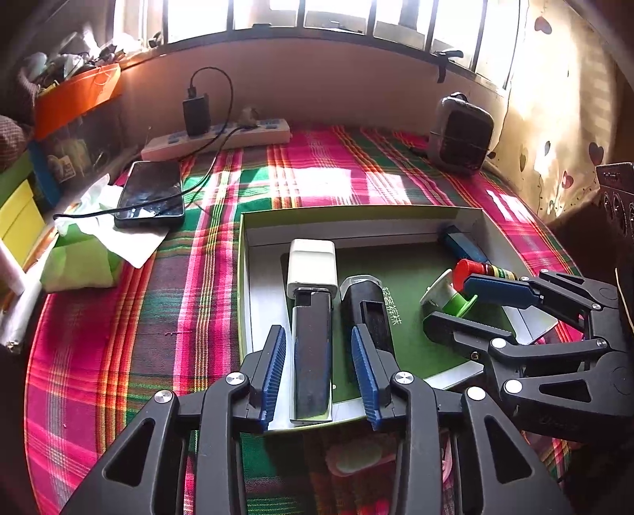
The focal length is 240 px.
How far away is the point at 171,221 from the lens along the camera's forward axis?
0.662ft

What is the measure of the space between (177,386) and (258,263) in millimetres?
108

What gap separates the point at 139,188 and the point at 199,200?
0.078 metres

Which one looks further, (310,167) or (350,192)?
(310,167)

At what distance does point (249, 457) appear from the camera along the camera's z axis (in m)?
0.100

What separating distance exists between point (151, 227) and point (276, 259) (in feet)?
0.424

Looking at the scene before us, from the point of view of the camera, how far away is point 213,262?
0.185 meters

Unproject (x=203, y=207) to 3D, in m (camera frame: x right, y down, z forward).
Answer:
(-0.118, -0.064, 0.230)

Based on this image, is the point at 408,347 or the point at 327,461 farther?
the point at 408,347

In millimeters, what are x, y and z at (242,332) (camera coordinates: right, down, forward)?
(-37, 32, 116)

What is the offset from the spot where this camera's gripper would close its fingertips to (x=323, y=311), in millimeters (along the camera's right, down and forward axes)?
(5, -11, 9)

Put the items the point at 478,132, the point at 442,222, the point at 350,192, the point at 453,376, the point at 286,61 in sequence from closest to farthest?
the point at 453,376
the point at 442,222
the point at 350,192
the point at 478,132
the point at 286,61

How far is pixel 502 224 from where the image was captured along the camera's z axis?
27.4cm

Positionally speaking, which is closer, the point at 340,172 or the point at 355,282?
the point at 355,282

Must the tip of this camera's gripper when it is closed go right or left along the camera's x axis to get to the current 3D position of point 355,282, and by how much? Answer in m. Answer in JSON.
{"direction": "right", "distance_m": 0.025}

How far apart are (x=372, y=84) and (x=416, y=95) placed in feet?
0.356

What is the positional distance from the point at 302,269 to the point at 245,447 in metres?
0.117

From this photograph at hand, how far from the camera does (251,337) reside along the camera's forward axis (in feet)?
0.477

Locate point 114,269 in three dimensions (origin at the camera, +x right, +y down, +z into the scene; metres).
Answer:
(-0.169, 0.000, 0.153)

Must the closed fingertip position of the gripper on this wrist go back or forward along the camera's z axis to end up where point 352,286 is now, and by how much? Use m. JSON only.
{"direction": "forward", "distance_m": 0.022}

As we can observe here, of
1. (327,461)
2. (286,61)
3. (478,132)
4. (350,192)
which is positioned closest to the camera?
(327,461)

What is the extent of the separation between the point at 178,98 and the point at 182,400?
21.32 inches

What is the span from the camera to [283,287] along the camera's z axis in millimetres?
173

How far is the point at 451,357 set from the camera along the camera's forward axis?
145mm

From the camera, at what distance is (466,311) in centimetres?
13.8

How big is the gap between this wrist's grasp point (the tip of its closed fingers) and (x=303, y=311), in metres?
0.015

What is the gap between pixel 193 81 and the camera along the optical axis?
0.332m
